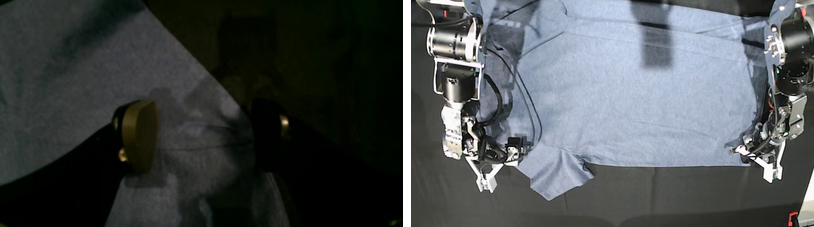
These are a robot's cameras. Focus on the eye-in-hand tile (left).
In this image, which is closer: point (285, 121) or point (71, 90)?
Point (285, 121).

Not the pixel distance, the real one: how far is the t-shirt at (78, 79) from point (335, 59), in centimetres?
17.5 centimetres.

Where along the depth axis is the t-shirt at (78, 79), counting from the camera, in centimetres?
12.0 centimetres.

is point (188, 150) closer than 20 centimetres to the camera
Yes.

What's the distance from my viewpoint to point (335, 59), in centimetres?
11.3 centimetres.

Point (188, 150) to point (388, 73), how far, in centimetres?
14.1 centimetres.

Can you measure point (199, 24) to point (182, 186), in centimetres?
10.9 centimetres.

